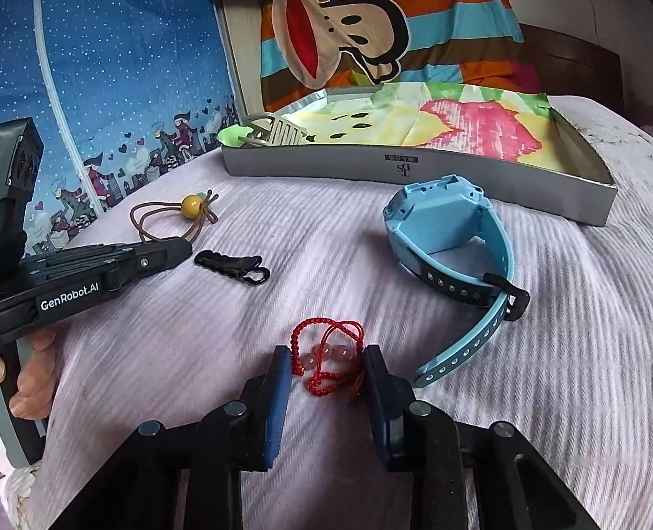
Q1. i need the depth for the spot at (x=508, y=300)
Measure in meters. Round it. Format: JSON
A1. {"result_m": 0.10}

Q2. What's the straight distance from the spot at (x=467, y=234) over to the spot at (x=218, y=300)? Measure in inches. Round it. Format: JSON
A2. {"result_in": 5}

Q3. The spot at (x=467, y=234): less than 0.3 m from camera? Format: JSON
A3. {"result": true}

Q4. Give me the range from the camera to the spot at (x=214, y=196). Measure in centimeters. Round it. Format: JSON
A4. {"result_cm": 23}

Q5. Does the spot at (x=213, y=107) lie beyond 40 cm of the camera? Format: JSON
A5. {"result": true}

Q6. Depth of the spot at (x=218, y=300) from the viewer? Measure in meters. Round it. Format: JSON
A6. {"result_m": 0.14}

